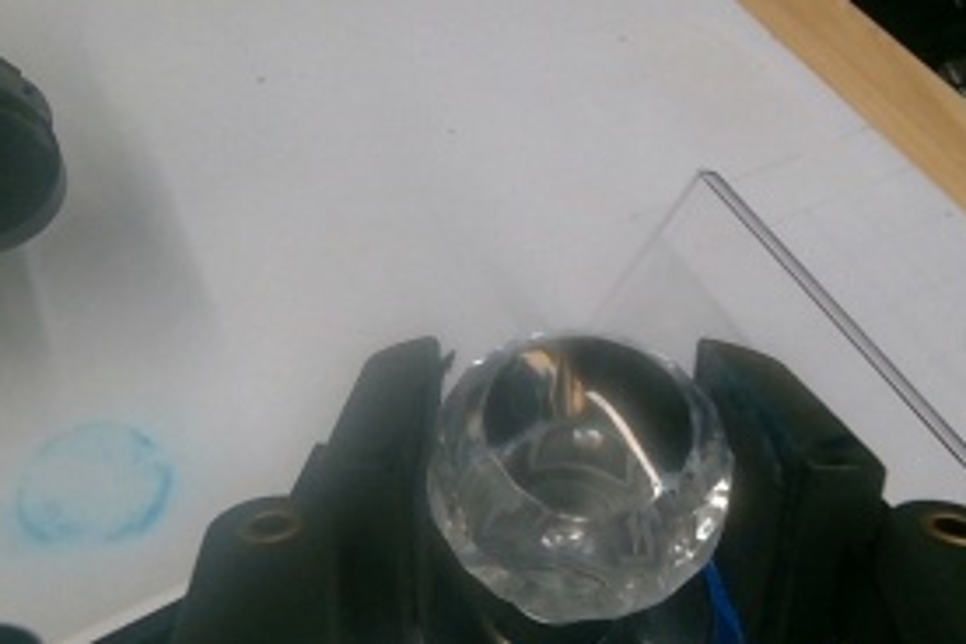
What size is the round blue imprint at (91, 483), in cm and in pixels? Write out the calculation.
Real size: about 4.7 cm
Opposite edges: (22, 483), (169, 483)
Size in the image = 169 - 22 = 147 px
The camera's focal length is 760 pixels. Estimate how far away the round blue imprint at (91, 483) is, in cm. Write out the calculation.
Distance = focal length * real size / size in the image = 760 * 4.7 / 147 = 24.3 cm
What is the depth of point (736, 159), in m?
0.367
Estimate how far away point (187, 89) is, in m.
0.353
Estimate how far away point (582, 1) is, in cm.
41.9
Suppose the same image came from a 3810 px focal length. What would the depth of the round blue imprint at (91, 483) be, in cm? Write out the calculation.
Distance = focal length * real size / size in the image = 3810 * 4.7 / 147 = 121.8 cm
